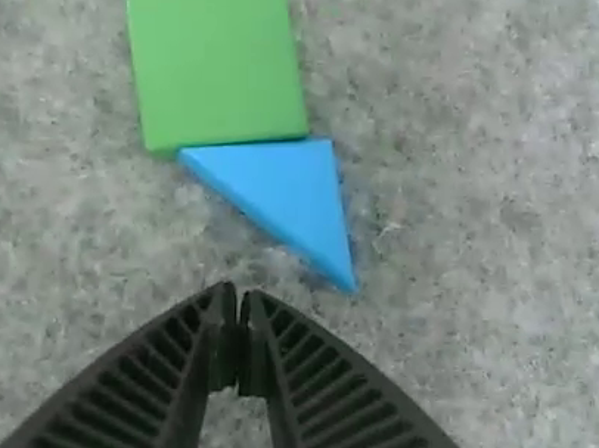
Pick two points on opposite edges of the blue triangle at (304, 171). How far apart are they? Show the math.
Real span ~ 2.5 cm
Edge pixels: (262, 227), (328, 141)
Span in the image = sqrt((328 - 262)**2 + (227 - 141)**2) = 108 px
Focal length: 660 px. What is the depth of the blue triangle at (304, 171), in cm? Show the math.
Distance = focal length * real span / span in the image = 660 * 2.5 / 108 = 15.3 cm
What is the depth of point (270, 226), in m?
0.145
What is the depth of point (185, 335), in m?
0.114
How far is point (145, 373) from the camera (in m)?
0.101
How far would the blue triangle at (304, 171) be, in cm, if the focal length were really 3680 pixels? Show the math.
Distance = focal length * real span / span in the image = 3680 * 2.5 / 108 = 85.2 cm
